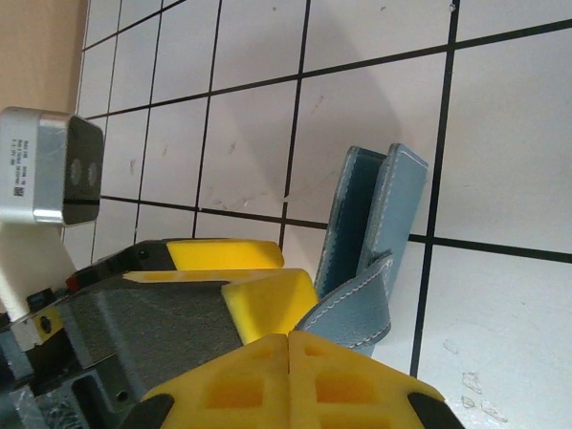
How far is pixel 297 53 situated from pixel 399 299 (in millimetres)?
175

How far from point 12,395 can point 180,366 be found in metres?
0.053

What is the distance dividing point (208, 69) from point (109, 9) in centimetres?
25.3

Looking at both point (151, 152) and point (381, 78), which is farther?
point (151, 152)

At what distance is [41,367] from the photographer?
0.387 feet

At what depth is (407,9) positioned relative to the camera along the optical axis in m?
0.211

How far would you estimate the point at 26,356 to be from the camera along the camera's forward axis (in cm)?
11.5

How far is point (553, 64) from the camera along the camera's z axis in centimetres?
16.5

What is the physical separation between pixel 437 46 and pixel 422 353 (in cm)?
16.0

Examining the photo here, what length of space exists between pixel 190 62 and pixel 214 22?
4.2 cm

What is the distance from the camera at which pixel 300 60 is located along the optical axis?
25.9 centimetres

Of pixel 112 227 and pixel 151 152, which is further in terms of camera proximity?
pixel 112 227

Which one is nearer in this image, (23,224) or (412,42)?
(23,224)

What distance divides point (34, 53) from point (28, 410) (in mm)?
595

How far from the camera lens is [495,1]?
0.595 feet

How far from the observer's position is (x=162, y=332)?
106 mm

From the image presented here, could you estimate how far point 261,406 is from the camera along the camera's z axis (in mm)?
60

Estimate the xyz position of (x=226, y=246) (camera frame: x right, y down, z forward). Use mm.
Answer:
(-29, 16, 185)

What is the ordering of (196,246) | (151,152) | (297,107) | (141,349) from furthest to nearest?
(151,152)
(297,107)
(196,246)
(141,349)

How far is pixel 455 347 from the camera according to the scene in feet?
0.596

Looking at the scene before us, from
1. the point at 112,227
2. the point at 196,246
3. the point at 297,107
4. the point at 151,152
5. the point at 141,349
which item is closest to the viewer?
the point at 141,349

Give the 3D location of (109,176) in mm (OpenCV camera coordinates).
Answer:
(-206, -45, 437)

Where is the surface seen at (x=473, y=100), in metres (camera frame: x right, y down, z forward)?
(0.091, -0.056, 0.185)
